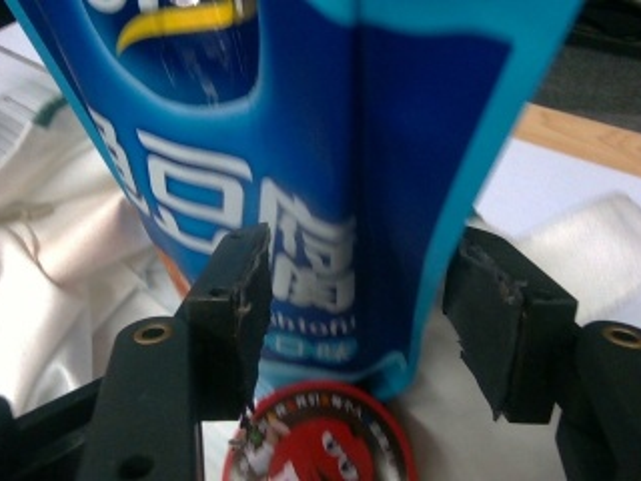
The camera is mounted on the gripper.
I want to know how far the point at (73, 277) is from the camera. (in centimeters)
Its depth is about 22 cm.
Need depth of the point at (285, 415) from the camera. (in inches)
Maybe 6 in.
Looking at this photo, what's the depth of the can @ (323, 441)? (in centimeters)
The can @ (323, 441) sits about 15 cm away.
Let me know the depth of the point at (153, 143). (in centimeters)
It's about 10 cm away.
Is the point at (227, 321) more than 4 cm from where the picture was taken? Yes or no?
Yes.
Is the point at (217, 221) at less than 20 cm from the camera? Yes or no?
Yes.
